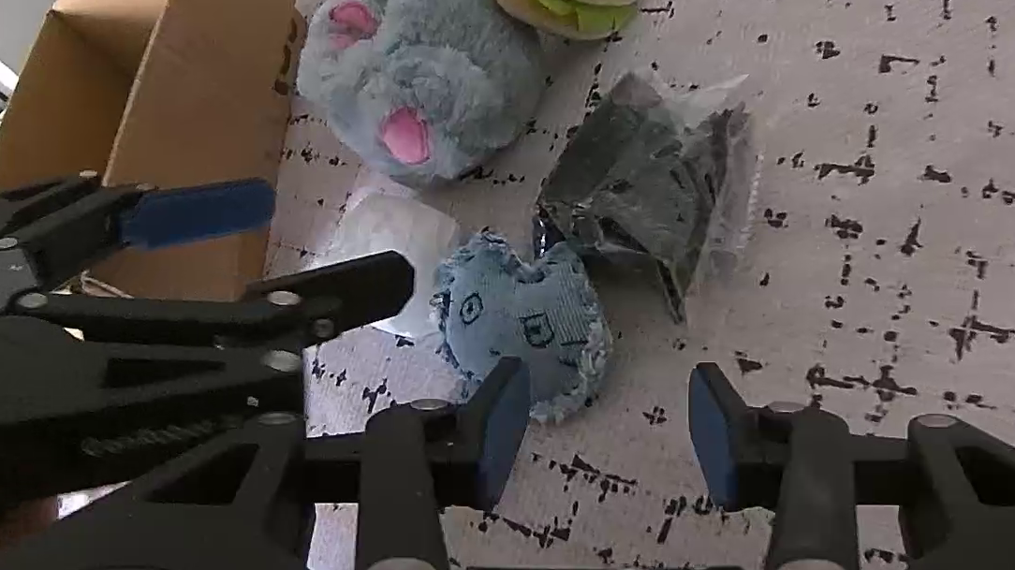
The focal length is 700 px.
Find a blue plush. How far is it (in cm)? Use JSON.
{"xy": [419, 73], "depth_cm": 20.8}
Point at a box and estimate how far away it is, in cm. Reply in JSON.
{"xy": [158, 73], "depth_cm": 24.7}
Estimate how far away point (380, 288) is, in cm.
17.5
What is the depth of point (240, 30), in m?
0.301
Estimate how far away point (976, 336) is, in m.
0.174
